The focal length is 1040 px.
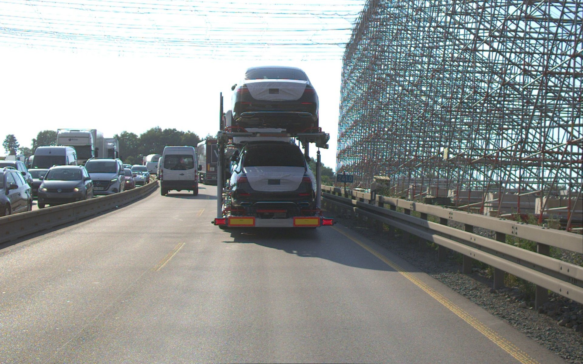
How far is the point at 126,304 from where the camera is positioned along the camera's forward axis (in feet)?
37.8

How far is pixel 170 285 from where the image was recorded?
44.0ft

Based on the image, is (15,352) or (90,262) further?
(90,262)

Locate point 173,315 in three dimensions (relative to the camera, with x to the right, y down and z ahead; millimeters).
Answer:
(-1196, 1403, 10746)

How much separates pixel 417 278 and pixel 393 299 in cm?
239

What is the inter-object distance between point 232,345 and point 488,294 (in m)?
4.73

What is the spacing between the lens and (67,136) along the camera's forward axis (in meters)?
66.7

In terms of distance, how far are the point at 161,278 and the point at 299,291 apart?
2.28 m

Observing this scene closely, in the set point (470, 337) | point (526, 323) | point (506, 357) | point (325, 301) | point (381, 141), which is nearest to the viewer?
point (506, 357)

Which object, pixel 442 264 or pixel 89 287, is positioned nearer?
pixel 89 287

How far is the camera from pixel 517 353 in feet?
28.6

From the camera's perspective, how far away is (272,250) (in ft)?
63.3

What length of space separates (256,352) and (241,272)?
6.79 m

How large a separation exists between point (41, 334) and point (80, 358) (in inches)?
48.4

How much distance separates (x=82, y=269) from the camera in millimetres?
15277

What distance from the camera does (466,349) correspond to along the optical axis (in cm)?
882

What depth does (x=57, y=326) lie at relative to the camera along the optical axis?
986cm

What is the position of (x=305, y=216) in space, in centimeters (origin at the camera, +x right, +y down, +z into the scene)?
(34, 81, 2232)

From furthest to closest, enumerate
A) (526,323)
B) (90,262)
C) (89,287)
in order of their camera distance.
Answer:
(90,262)
(89,287)
(526,323)

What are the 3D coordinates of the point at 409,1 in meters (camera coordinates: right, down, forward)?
(7.55, -11.05, 65.54)

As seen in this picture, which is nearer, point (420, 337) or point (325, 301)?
point (420, 337)

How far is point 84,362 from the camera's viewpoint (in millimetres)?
8107

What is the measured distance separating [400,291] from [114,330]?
442 centimetres
